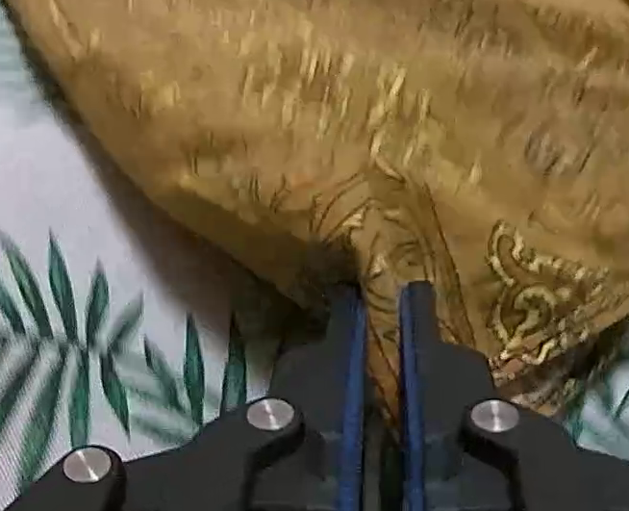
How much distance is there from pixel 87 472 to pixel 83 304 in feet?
0.294

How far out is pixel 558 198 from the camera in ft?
0.574

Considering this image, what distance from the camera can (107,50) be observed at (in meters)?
0.184

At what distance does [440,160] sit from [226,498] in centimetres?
13.3

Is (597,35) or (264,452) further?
(597,35)

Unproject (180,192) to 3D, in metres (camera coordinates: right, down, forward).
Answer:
(-0.036, -0.016, 0.156)

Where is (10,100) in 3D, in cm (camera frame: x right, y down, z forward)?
(-11.3, -5.1, 19.1)

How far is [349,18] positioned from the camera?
0.750 ft

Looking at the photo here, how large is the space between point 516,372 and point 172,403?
0.086 meters

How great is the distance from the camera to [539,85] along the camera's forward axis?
0.697 ft

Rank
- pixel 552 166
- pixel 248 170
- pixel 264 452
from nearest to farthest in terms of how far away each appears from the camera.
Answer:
pixel 264 452, pixel 248 170, pixel 552 166

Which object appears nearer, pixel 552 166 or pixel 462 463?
pixel 462 463

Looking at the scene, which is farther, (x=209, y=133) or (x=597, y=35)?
(x=597, y=35)

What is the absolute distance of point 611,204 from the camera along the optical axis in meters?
0.177

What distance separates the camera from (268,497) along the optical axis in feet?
0.245

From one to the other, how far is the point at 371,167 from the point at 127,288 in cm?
7.6

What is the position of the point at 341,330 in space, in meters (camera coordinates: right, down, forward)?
(0.005, 0.014, 0.109)

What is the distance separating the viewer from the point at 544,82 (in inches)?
8.43

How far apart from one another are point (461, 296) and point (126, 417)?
0.088 metres

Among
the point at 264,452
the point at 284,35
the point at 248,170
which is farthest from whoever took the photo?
the point at 284,35

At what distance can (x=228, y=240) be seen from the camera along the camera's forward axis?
6.12 inches

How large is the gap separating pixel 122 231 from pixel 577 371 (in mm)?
140

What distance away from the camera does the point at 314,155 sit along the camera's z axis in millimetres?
162
